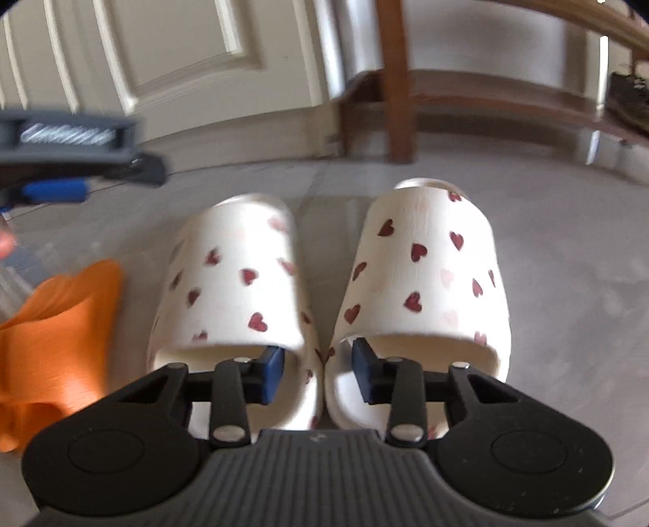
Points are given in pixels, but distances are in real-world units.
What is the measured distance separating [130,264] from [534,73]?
0.94 metres

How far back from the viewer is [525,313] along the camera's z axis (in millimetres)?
205

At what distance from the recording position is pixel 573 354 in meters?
0.17

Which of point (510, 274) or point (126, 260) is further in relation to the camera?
point (126, 260)

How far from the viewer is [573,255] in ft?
0.77

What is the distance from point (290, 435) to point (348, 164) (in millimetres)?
413

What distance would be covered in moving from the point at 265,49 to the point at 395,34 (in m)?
0.17

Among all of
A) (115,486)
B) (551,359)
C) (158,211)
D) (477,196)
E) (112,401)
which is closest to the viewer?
(115,486)

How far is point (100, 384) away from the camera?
208 millimetres

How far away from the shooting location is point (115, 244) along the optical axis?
373 mm

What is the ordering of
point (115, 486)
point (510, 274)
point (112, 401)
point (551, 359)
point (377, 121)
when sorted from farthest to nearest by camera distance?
point (377, 121)
point (510, 274)
point (551, 359)
point (112, 401)
point (115, 486)

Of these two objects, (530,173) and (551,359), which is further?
(530,173)

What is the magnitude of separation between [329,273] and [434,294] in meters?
0.15

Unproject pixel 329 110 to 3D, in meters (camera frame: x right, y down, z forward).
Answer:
(0.011, -0.232, 0.381)

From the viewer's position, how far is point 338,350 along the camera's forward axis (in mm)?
125

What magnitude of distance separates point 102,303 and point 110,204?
13.70 inches

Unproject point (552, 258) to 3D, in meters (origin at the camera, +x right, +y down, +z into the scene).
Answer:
(0.229, -0.017, 0.237)

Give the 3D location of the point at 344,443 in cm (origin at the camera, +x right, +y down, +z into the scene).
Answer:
(0.5, 3.4, 5.4)

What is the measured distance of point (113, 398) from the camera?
0.203 feet

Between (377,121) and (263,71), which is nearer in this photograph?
(263,71)

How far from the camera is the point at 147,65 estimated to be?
0.33 meters

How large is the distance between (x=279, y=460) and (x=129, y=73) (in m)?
0.57

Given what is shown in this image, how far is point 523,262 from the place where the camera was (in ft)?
0.79
